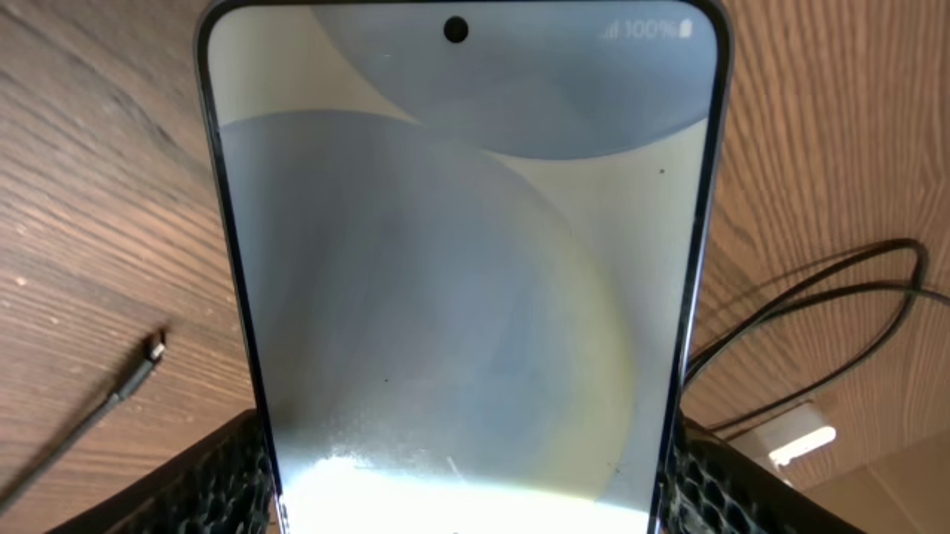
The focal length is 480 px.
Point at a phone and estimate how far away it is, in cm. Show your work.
Position in the image: (466, 143)
Opposite edges: (231, 268), (699, 266)
Apparent span = √((699 − 231)² + (268 − 266)²) = 468 px
Real span ≈ 7.6 cm
Distance from the camera = focal length × real span / apparent span = 480 × 7.6 / 468 = 7.8 cm
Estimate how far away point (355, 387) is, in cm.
8.6
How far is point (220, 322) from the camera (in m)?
0.187
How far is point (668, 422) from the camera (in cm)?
8.5
